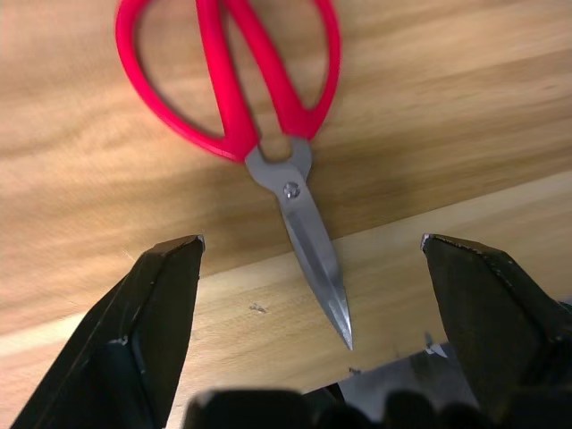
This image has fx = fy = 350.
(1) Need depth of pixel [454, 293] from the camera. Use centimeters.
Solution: Close to 9.0 cm.
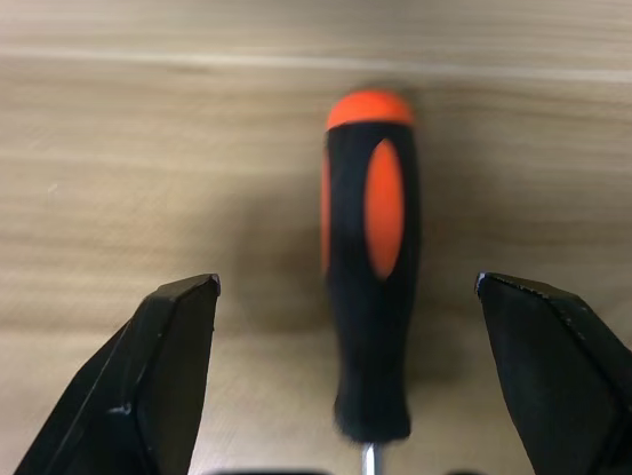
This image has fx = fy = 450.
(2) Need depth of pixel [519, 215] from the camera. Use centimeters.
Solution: Close to 12.7 cm.
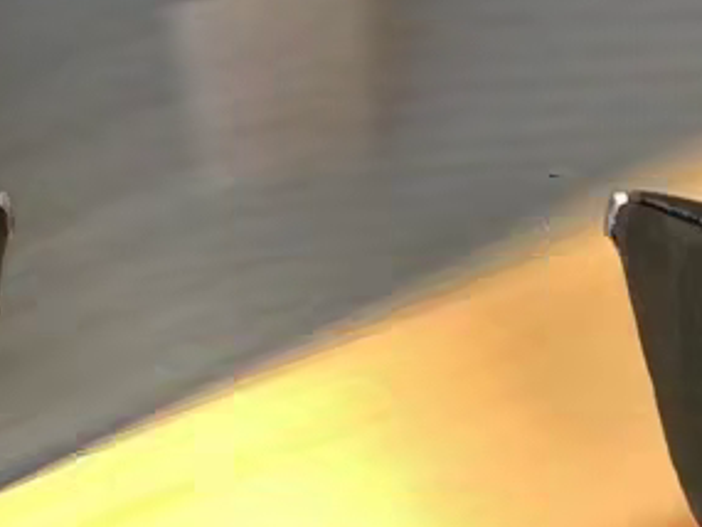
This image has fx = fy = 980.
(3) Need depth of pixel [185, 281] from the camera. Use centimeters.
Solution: Close to 30.5 cm.
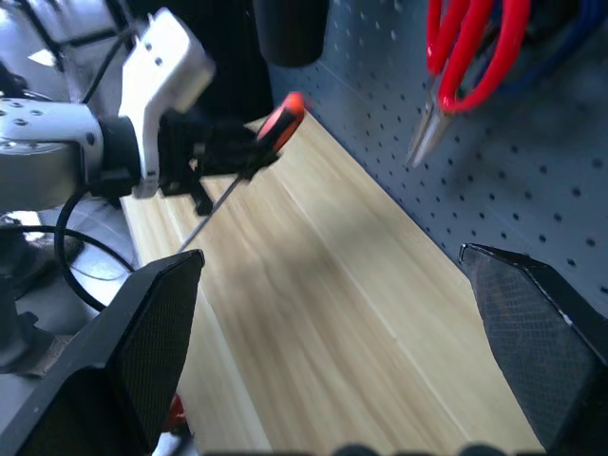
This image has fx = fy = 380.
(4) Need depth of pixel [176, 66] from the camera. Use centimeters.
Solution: Close to 21.8 cm.
